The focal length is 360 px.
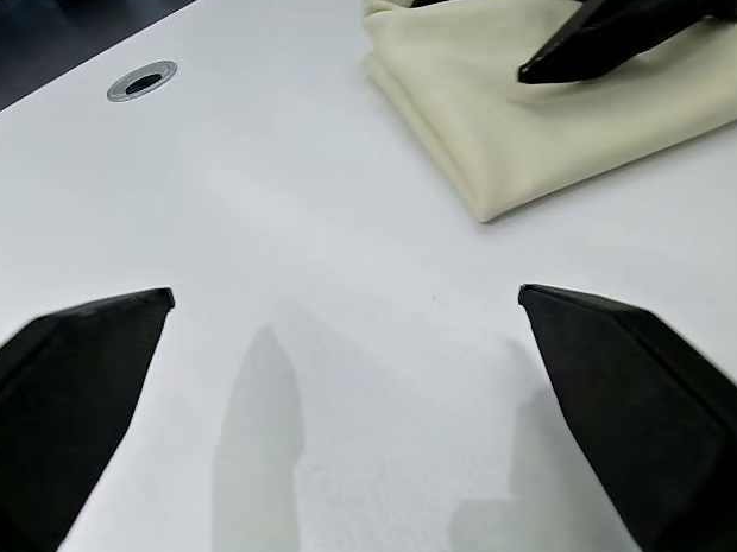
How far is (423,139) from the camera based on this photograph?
7.63 inches

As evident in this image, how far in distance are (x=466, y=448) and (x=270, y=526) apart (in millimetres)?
67

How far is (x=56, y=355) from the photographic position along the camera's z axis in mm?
60

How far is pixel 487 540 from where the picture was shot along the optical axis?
10.0cm

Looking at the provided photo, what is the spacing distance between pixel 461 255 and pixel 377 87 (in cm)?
15.2

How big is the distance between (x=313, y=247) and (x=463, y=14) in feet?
0.529

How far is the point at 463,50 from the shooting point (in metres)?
0.205

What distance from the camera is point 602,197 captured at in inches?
6.32

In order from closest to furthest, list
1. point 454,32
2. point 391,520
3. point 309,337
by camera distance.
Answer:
point 391,520 < point 309,337 < point 454,32

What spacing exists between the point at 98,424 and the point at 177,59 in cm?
36.7

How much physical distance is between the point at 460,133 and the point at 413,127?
0.127ft

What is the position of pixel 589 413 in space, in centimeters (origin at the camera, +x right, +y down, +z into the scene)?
(4.4, 2.7, 7.0)

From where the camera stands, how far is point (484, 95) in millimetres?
184

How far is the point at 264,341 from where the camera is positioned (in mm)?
149

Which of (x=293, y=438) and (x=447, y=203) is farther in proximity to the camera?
(x=447, y=203)

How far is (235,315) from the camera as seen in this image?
6.27 inches

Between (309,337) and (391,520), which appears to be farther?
(309,337)

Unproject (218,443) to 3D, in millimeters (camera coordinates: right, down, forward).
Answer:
(-54, 60, 127)

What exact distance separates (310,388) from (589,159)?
5.97 inches

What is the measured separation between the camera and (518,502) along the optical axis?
0.341 ft

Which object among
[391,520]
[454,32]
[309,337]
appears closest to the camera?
[391,520]

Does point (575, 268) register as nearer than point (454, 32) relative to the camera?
Yes

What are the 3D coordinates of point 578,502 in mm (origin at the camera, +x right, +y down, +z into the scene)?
(61, 66, 101)
